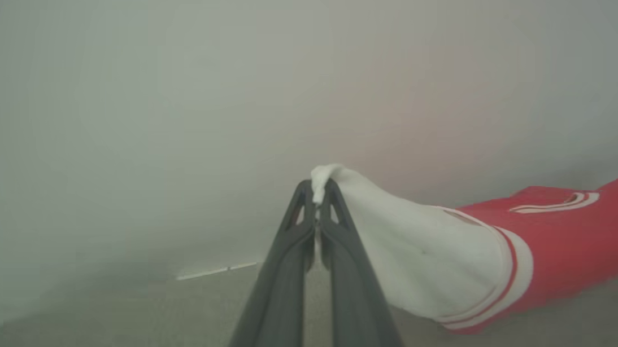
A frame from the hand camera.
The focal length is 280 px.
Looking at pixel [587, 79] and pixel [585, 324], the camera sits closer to pixel [585, 324].
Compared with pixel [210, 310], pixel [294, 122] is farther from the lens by 12.5 cm.
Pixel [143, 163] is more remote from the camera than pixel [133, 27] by 7.1 cm.
